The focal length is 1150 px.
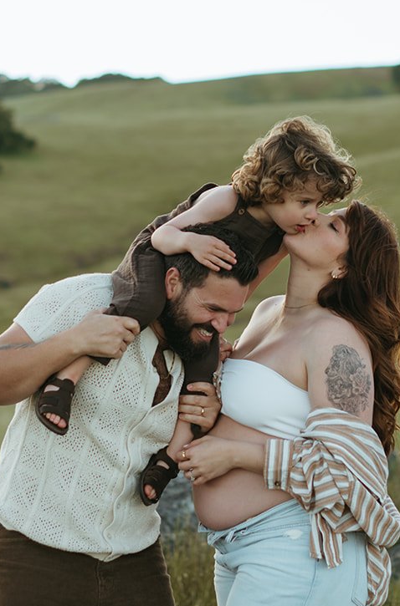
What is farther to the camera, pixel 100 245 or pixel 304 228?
pixel 100 245

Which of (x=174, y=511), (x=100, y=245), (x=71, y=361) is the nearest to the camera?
(x=71, y=361)

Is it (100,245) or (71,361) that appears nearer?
(71,361)

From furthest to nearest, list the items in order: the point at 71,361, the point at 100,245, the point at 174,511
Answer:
the point at 100,245, the point at 174,511, the point at 71,361

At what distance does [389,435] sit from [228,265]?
1144 millimetres

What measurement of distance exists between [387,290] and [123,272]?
1.02 meters

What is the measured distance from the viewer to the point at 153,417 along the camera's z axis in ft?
13.7

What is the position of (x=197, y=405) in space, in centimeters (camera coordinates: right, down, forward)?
(-1, 38, 420)

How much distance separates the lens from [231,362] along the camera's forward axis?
4406 millimetres

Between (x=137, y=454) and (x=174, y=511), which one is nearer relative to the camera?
(x=137, y=454)

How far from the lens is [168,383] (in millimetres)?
4228

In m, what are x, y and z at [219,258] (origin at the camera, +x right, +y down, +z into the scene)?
(0.07, -0.15, 4.02)

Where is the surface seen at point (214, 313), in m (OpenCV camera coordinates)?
(0.05, 0.04, 4.12)

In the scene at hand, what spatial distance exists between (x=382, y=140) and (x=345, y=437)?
7110 centimetres

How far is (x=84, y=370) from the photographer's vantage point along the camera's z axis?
4.01 metres

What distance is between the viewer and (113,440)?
4.13 meters

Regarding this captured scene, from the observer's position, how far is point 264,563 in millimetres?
4101

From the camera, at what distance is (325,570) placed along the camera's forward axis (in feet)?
13.5

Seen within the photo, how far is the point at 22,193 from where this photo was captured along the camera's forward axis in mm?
56068

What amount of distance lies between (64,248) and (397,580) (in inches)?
1515

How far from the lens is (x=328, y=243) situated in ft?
14.2

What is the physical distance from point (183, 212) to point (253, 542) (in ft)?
4.12

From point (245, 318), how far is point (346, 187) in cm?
2815
